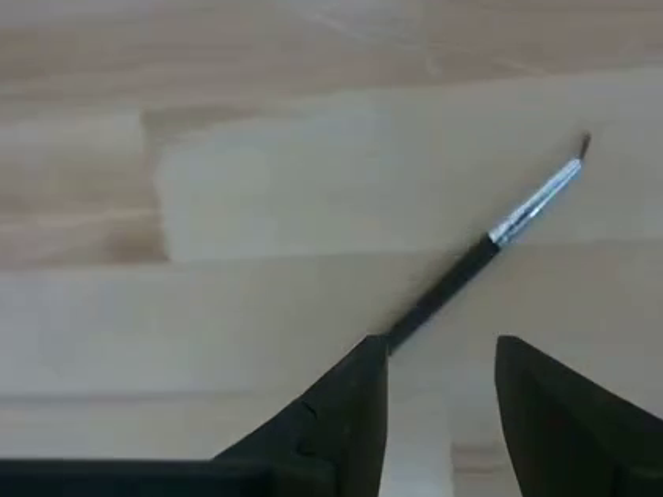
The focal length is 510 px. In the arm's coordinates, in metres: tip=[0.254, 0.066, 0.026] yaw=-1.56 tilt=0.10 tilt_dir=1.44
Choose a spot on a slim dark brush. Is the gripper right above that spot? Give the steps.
Slim dark brush: pixel (494, 246)
Going straight down, the gripper lands at: (443, 282)
Gap right in the image ≈ 0.013 m
Gap up in the image ≈ 0.011 m
Image right, in the arm's axes = (cos(yaw), sin(yaw)) = (cos(-1.56), sin(-1.56)) = (0.011, -1.000)
Image up, in the arm's axes = (-sin(yaw), cos(yaw)) = (1.000, 0.011)
Move = gap right × image right + gap up × image up = 0.013 × (0.011, -1.000) + 0.011 × (1.000, 0.011) = (0.011, -0.013) m
Target = tip + move = (0.254, 0.066) + (0.011, -0.013) = (0.265, 0.053) m
Length of the move = √(0.011² + (-0.013)²) = 0.017 m
Lined up (within 0.02 m)? 0.017 < 0.02, so yes
